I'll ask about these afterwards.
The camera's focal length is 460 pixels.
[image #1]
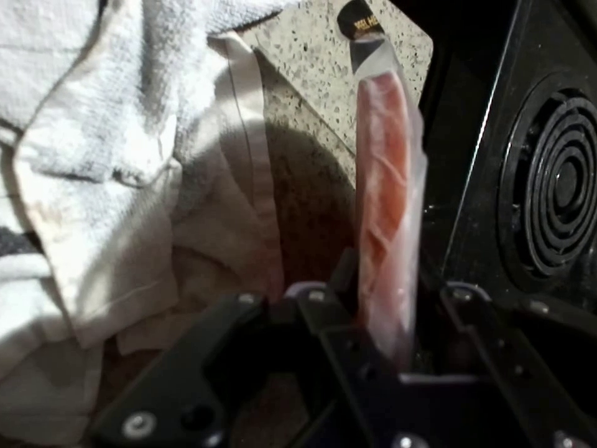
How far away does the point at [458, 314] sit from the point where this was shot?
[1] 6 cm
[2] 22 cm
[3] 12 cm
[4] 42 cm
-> 3
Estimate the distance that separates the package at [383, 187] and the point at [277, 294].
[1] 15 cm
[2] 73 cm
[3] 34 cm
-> 1
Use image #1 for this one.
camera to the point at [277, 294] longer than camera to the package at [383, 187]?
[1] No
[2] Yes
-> 2
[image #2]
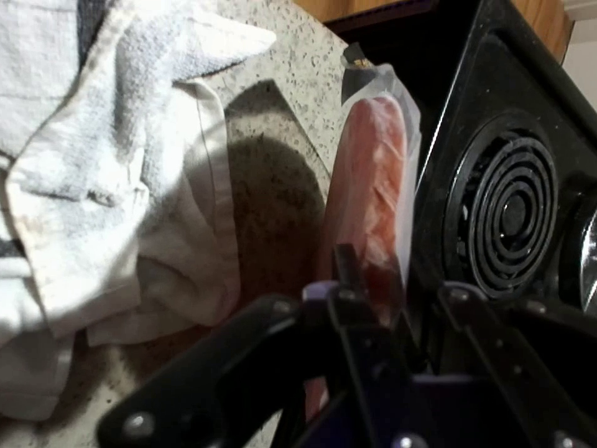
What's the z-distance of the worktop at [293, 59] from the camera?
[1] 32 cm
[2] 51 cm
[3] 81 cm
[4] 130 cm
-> 1
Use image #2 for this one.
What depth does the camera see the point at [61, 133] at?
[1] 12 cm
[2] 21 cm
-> 2
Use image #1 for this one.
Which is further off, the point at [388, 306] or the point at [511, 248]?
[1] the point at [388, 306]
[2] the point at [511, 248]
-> 2
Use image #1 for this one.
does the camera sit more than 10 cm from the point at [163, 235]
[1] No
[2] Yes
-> 2
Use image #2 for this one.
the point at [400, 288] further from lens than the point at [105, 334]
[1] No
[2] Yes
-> 1
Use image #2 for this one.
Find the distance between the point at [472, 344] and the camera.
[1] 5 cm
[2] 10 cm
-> 2
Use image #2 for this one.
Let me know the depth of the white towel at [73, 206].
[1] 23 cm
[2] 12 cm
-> 1
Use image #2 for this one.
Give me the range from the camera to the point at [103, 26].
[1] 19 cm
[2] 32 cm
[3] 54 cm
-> 1
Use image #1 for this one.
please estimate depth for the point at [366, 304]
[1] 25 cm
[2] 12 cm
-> 2
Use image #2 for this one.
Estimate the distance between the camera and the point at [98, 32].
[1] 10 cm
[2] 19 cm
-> 2
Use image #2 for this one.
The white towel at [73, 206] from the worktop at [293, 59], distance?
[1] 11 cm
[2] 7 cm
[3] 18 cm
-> 3
